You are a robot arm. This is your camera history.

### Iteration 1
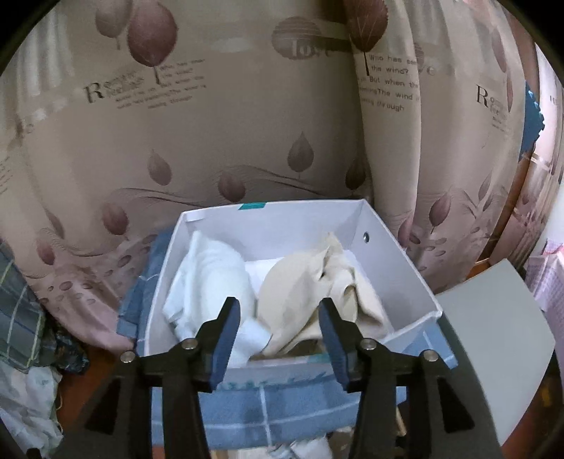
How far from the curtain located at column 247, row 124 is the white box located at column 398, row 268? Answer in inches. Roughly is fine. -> 14
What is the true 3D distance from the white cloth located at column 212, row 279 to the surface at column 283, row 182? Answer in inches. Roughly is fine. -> 12

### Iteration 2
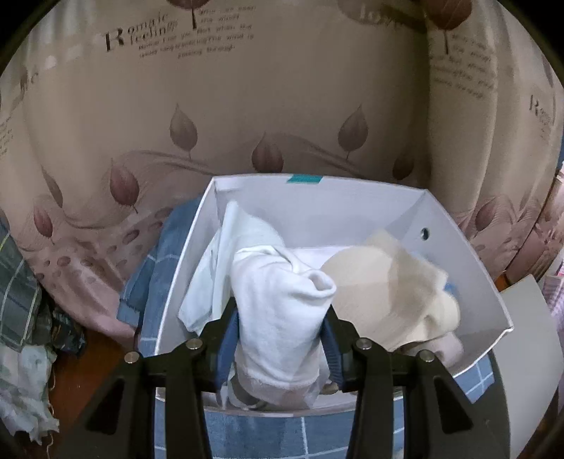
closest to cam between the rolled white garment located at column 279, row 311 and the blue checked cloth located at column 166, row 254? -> rolled white garment
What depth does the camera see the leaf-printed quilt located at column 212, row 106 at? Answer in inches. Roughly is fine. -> 11
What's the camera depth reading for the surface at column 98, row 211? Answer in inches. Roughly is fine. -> 12
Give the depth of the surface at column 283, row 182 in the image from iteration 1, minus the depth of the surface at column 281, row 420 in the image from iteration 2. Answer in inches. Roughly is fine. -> 12

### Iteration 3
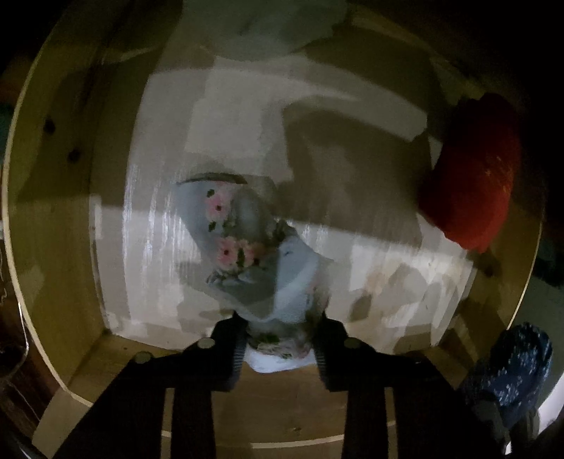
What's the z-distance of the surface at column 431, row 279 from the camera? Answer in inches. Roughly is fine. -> 6
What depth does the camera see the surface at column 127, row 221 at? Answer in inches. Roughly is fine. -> 4
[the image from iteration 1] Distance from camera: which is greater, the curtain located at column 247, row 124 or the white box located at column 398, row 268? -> curtain
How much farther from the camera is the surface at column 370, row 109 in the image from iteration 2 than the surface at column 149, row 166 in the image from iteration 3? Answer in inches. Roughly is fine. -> 7
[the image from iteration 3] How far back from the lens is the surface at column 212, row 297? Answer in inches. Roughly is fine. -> 5
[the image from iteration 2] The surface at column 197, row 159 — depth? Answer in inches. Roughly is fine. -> 14
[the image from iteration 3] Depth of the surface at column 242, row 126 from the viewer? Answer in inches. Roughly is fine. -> 4
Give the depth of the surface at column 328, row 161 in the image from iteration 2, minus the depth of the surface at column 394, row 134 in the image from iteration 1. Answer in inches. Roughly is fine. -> 5
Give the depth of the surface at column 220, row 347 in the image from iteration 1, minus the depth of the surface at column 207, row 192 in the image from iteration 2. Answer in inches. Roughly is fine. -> -5
